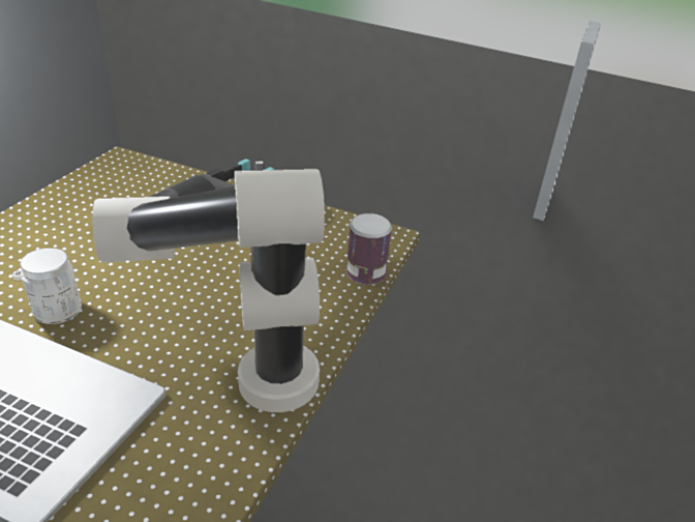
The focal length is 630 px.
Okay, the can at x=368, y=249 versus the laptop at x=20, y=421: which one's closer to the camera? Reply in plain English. It's the laptop.
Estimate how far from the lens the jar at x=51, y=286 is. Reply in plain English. 0.972 m or so.
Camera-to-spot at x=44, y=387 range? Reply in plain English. 0.900 m, roughly.
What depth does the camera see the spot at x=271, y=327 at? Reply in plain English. 0.833 m from the camera.
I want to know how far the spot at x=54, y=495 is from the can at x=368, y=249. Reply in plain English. The distance is about 0.579 m.
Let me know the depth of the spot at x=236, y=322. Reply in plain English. Looks like 1.043 m.
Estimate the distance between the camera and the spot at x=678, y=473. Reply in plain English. About 1.896 m.
